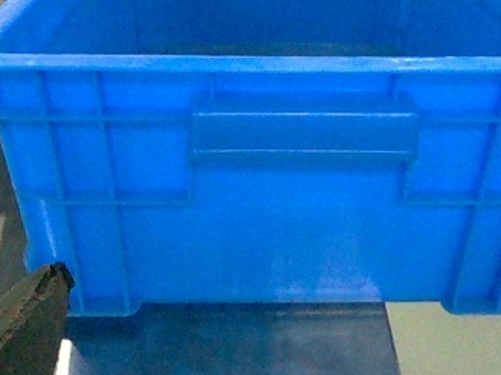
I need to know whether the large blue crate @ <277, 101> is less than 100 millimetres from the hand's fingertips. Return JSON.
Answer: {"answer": false}
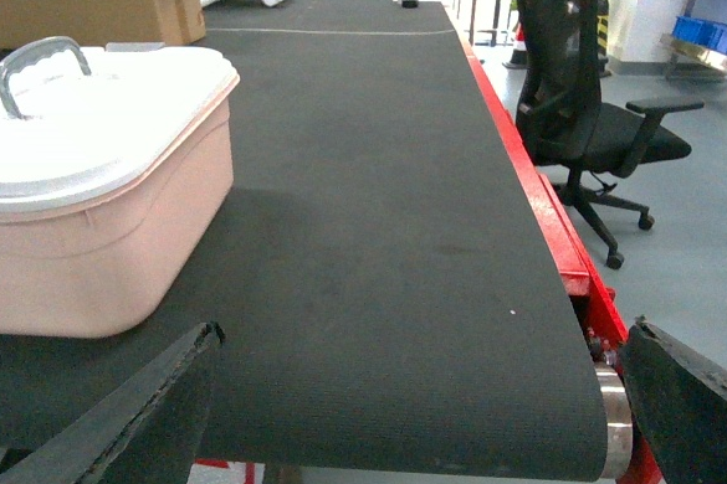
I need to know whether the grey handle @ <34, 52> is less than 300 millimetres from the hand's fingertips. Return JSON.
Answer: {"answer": false}
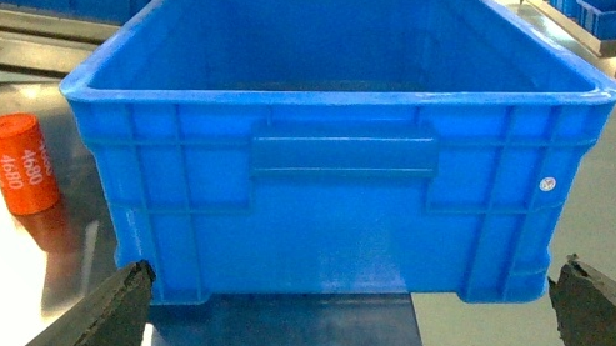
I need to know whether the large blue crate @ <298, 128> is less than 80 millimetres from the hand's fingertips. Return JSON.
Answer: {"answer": false}
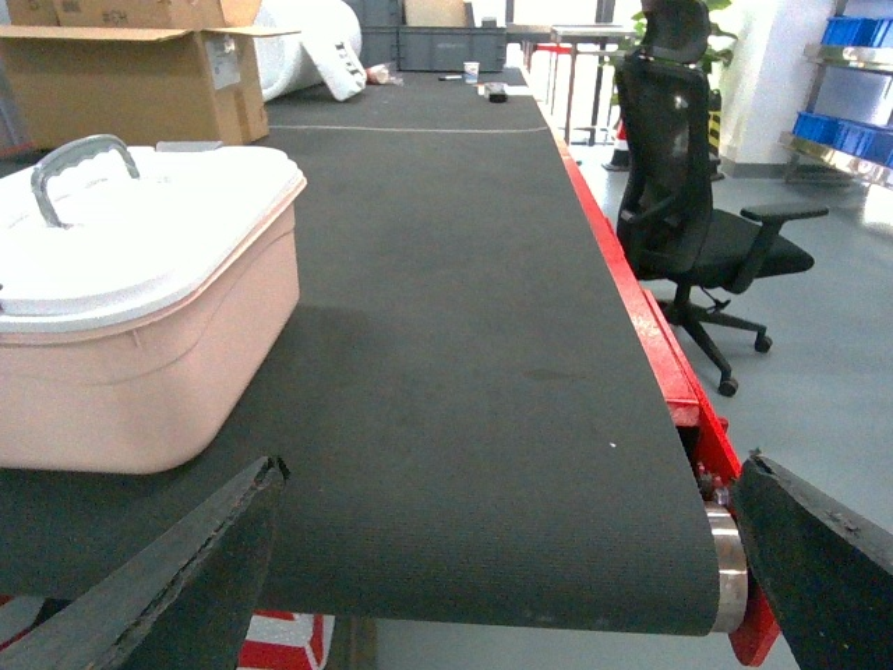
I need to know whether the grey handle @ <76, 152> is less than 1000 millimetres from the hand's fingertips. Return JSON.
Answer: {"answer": true}
